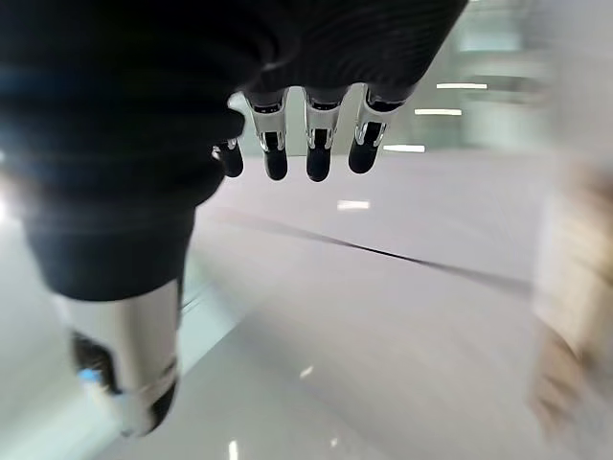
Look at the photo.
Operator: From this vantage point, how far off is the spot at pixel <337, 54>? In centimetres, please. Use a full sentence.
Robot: From the viewpoint of this photo, the spot at pixel <337, 54> is 8.7 cm away.
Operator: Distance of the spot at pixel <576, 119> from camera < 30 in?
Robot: yep
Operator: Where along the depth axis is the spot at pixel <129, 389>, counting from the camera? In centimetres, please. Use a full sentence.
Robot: Relative to the camera, the spot at pixel <129, 389> sits at a depth of 8.6 cm.
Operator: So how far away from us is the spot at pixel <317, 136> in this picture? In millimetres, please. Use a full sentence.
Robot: From the viewpoint of this photo, the spot at pixel <317, 136> is 171 mm away.
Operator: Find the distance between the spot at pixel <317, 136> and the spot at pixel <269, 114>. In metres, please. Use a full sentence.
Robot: The spot at pixel <269, 114> lies at a distance from the spot at pixel <317, 136> of about 0.037 m.
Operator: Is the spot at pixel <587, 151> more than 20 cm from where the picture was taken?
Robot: yep
